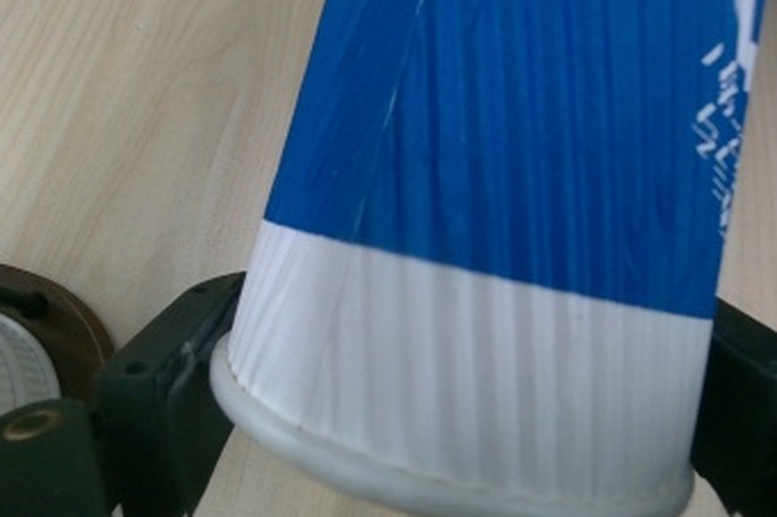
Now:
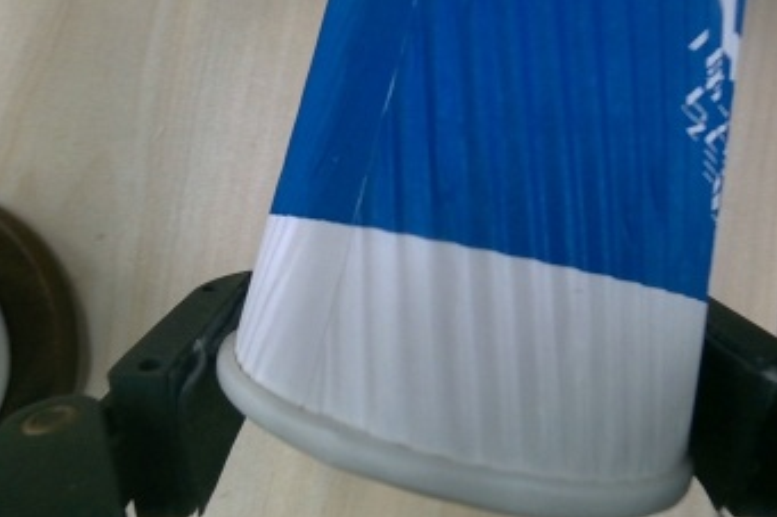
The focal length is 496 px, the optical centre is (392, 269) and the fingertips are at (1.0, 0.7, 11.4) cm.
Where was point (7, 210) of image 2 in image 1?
[77, 295]
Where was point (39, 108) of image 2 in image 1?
[116, 208]
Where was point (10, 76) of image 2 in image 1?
[96, 183]
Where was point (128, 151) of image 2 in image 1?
[188, 245]
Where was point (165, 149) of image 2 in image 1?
[221, 243]
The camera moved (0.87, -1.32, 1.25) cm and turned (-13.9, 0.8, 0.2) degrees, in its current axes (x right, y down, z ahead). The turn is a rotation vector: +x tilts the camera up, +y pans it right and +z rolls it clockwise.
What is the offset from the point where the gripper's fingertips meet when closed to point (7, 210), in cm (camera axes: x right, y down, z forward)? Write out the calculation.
Same point in image 1: (77, 295)
Lens distortion: small
Without the rotation = (77, 295) rotated by (13.9, -0.8, -0.2) degrees = (62, 174)
Parallax in x = 62 - 7 = 55 px
Pixels from centre = 62 - 392 = -330 px
Depth = (focal length · move right - pixels from centre · move ahead) / parallax = (496 · 0.87 - (-330) · 1.25) / 55 = (431.52 - (-412.5)) / 55 = 844.02 / 55 = 15.3 cm
Right of the camera = (x - centre x) · depth / focal length = (7 - 392) · 15.3 / 496 = -11.9 cm
Down from the camera = (y - centre y) · depth / focal length = (210 - 269) · 15.3 / 496 = -1.8 cm
From the fingertips = (right, down, depth) - fingertips = (-11.9, -1.8, 15.3) - (1.0, 0.7, 11.4) = (-12.9, -2.5, 3.9) cm
Would closing now pinch that exact spot? no
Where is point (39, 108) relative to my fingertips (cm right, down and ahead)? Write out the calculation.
Same point in image 1: (116, 208)
Lens distortion: small
Without the rotation = (116, 208) rotated by (13.9, -0.8, -0.2) degrees = (89, 79)
Parallax in x = 89 - 39 = 50 px
Pixels from centre = 89 - 392 = -303 px
Depth = (focal length · move right - pixels from centre · move ahead) / parallax = (496 · 0.87 - (-303) · 1.25) / 50 = (431.52 - (-378.75)) / 50 = 810.27 / 50 = 16.2 cm
Right of the camera ≈ -11.7 cm
Down from the camera ≈ -5.3 cm
From the fingertips = (right, down, depth) - fingertips = (-11.7, -5.3, 16.2) - (1.0, 0.7, 11.4) = (-12.7, -6.0, 4.8) cm
Would closing now pinch that exact spot? no
